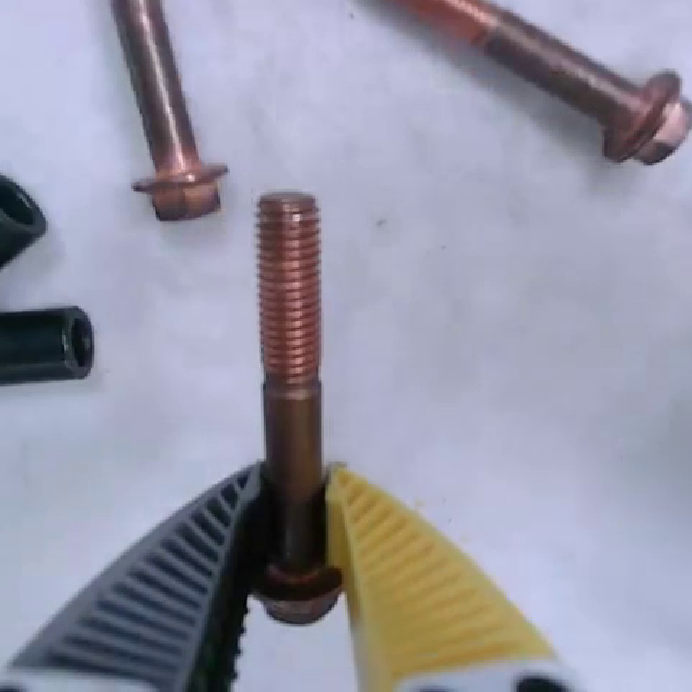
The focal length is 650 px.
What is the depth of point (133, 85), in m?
0.132
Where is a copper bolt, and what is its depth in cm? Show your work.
Position in the image: (298, 590)
Opposite edges: (298, 192), (299, 623)
Span in pixels = √((299 - 298)² + (623 - 192)²) = 431 px
Real span ≈ 7.4 cm
Distance from the camera = focal length × real span / span in pixels = 650 × 7.4 / 431 = 11.2 cm
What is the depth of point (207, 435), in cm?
18.4
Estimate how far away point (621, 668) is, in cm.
23.2
